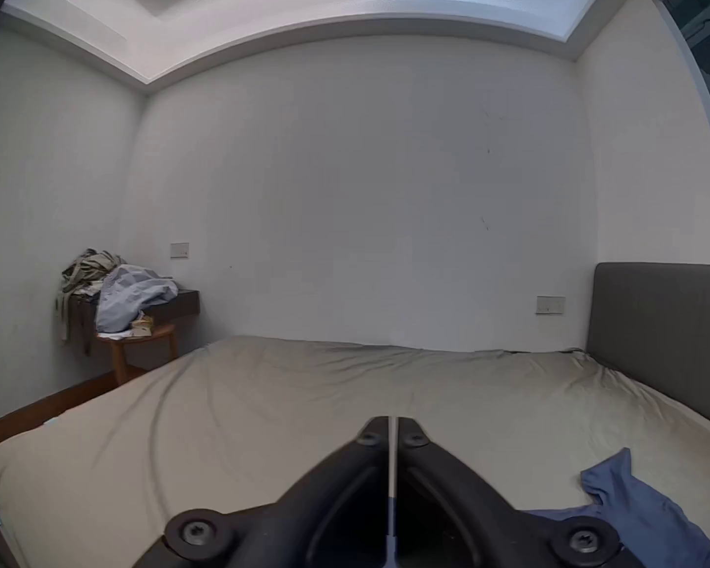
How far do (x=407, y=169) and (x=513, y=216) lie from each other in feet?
1.925

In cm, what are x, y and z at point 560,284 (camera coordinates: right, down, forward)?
(105.0, -0.9, 117.5)

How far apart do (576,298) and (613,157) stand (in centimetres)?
78.1

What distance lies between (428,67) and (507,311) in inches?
56.95

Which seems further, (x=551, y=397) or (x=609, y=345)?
(x=609, y=345)

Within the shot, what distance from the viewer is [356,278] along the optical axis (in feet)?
4.551

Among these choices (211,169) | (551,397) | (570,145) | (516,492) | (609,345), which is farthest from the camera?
(211,169)

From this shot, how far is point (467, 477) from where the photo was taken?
0.061 m

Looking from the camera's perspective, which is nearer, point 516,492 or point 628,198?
point 516,492

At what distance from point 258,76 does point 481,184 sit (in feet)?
5.198

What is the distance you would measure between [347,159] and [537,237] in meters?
1.058

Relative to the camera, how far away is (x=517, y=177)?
120.5cm

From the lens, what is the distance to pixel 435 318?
4.320 feet

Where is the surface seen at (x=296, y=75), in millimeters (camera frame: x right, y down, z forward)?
(-414, -1296, 1432)

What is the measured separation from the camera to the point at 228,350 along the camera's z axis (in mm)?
1516

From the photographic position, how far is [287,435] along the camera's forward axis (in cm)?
67.8

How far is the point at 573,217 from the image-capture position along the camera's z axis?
1.144 metres

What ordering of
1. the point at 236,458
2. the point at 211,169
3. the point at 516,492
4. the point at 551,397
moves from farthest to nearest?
the point at 211,169 → the point at 551,397 → the point at 236,458 → the point at 516,492

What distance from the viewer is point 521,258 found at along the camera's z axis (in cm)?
121.8

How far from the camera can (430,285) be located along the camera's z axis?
4.320ft

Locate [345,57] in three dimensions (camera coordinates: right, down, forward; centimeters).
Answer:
(-11.4, -139.1, 136.7)

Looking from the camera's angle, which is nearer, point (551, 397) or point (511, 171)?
point (551, 397)

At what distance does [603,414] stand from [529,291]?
76.7 centimetres
